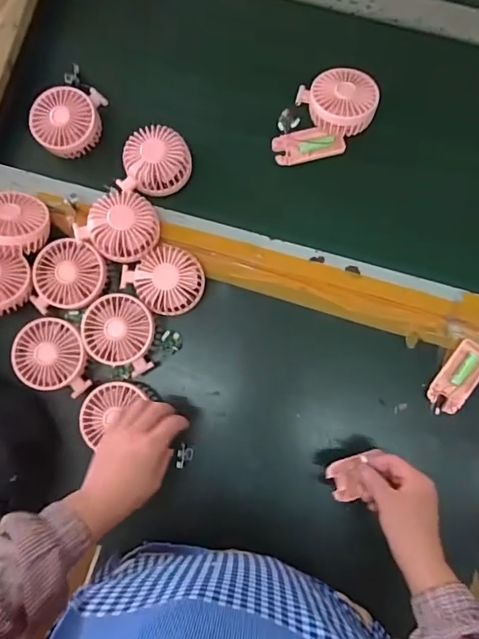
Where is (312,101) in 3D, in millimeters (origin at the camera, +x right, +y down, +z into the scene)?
(97, -290, 613)

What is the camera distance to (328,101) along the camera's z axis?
0.604 metres

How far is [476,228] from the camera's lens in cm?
71.0

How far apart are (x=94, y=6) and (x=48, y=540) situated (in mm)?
699

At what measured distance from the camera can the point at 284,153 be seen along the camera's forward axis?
640 mm

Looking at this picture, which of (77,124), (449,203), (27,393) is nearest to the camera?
(27,393)

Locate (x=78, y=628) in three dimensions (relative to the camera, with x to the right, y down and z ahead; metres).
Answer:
(-0.090, 0.174, 0.266)

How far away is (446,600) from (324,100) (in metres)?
0.575

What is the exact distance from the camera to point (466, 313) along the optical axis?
608 mm

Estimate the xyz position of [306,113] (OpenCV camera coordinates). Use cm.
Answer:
(9.3, -28.4, 63.5)

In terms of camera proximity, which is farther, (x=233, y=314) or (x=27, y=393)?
(x=233, y=314)

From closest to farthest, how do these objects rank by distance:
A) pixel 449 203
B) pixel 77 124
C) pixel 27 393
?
pixel 27 393 < pixel 77 124 < pixel 449 203

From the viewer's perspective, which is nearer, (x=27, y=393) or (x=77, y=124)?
(x=27, y=393)

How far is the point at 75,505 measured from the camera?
44.7cm

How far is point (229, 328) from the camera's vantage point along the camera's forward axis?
0.649m

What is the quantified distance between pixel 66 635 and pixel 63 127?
58.8 centimetres

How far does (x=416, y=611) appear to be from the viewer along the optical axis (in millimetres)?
426

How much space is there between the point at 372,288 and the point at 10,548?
489mm

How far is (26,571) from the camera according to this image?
0.375 meters

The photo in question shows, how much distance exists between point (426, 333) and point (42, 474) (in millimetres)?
516

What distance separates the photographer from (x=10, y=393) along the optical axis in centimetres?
56.9

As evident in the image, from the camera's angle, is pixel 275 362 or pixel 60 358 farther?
pixel 275 362

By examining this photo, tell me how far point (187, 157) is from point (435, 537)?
53.6cm
